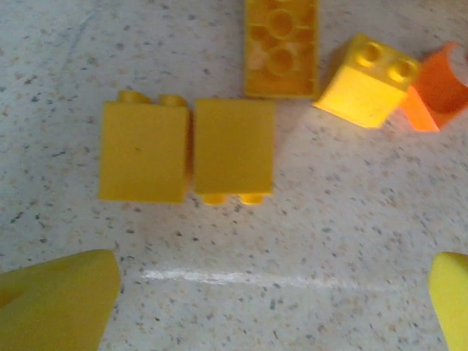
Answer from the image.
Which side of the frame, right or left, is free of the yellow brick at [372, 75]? Left
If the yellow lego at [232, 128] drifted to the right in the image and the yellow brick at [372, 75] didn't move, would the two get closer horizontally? Yes
